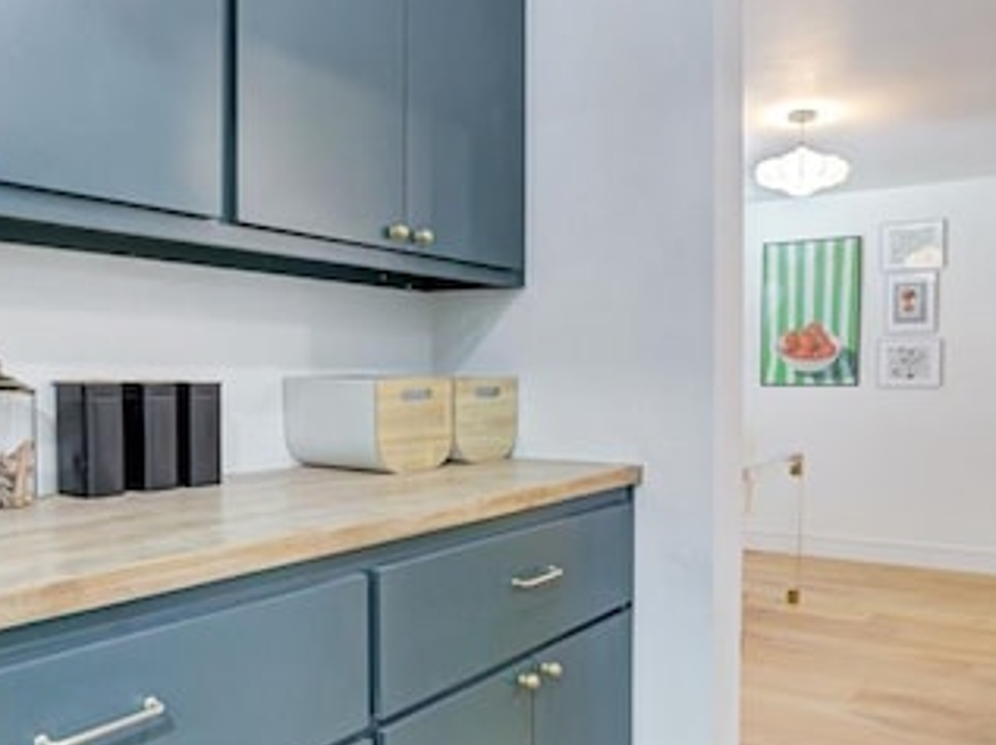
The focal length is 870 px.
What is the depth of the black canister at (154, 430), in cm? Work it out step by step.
Opposite edges: (150, 381), (153, 491)
True size ≈ 19.8 cm
Size in pixels = √((153 − 150)² + (491 − 381)²) = 110 px
Distance from the camera = focal length × true size / size in pixels = 870 × 19.8 / 110 = 156.6 cm
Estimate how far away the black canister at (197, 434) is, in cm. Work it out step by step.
Opposite edges: (198, 381), (200, 487)
True size ≈ 20.3 cm
Size in pixels = √((200 − 198)² + (487 − 381)²) = 106 px
Distance from the camera = focal length × true size / size in pixels = 870 × 20.3 / 106 = 166.6 cm
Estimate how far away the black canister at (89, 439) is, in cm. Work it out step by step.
Opposite edges: (88, 381), (92, 497)
True size ≈ 20.1 cm
Size in pixels = √((92 − 88)² + (497 − 381)²) = 116 px
Distance from the camera = focal length × true size / size in pixels = 870 × 20.1 / 116 = 150.8 cm
